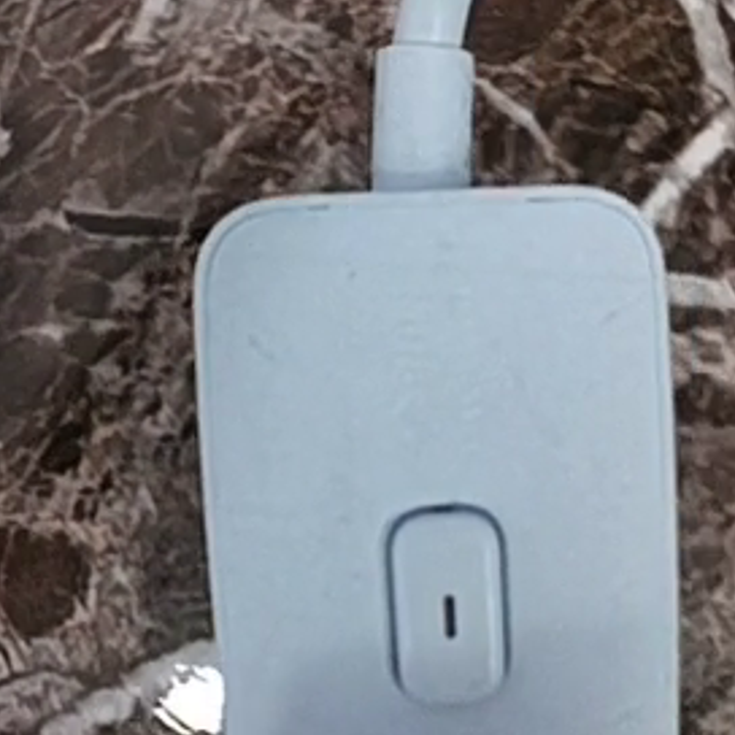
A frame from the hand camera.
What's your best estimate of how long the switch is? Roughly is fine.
2 cm
